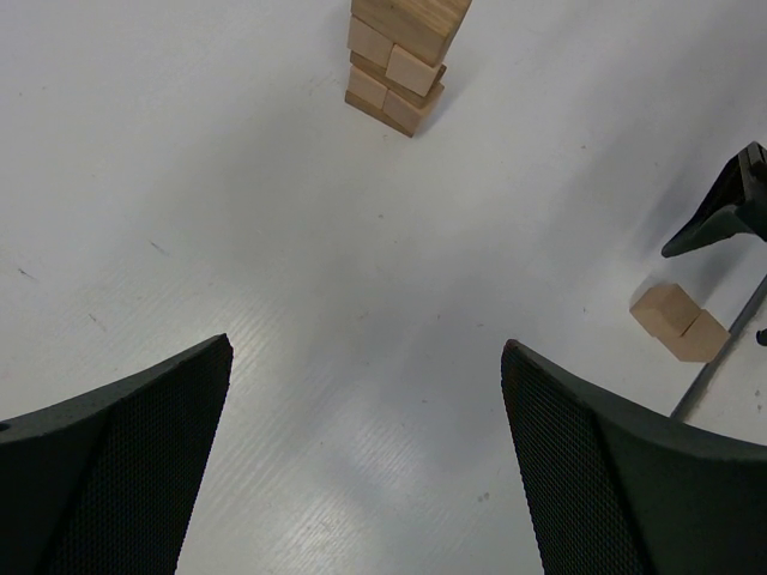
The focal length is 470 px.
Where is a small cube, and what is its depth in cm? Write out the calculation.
Location: (414, 74)
Edge pixels: (390, 61), (434, 82)
Size in pixels = √((434 - 390)² + (82 - 61)²) = 49 px
Real size ≈ 3.0 cm
Distance from the camera = focal length × real size / size in pixels = 470 × 3.0 / 49 = 28.8 cm
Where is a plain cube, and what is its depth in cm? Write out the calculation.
Location: (363, 86)
Edge pixels: (350, 77), (383, 99)
Size in pixels = √((383 - 350)² + (99 - 77)²) = 40 px
Real size ≈ 2.8 cm
Distance from the camera = focal length × real size / size in pixels = 470 × 2.8 / 40 = 32.9 cm
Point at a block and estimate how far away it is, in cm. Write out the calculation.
Location: (372, 44)
Edge pixels: (349, 31), (388, 56)
Size in pixels = √((388 - 349)² + (56 - 31)²) = 46 px
Real size ≈ 2.9 cm
Distance from the camera = focal length × real size / size in pixels = 470 × 2.9 / 46 = 29.6 cm
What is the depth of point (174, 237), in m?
0.33
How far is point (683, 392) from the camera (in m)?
0.38
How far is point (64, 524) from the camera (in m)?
0.07
